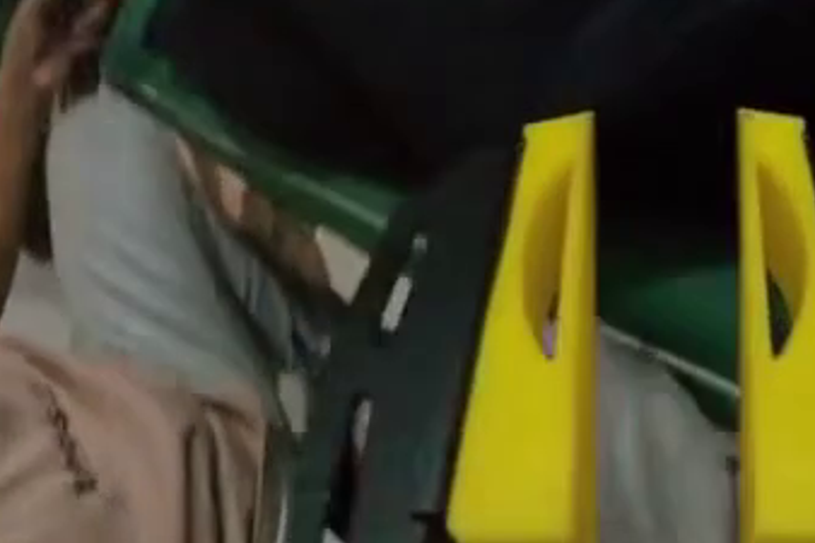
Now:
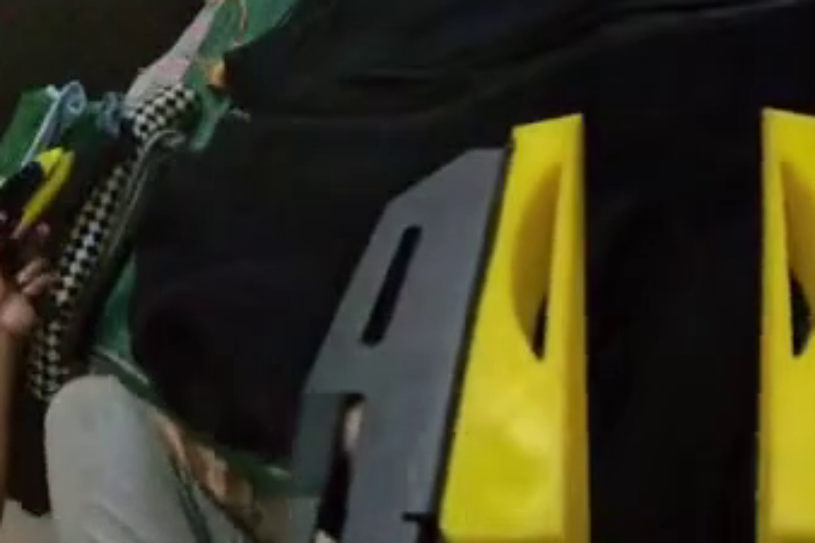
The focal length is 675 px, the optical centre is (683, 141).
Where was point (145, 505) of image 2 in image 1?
[155, 234]
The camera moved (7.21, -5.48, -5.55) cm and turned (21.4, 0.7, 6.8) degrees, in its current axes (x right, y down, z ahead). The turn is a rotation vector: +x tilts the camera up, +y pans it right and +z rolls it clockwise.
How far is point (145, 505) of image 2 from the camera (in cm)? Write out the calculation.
In image 1: (155, 234)
Lens distortion: too large to triangulate
Estimated depth: about 58.8 cm
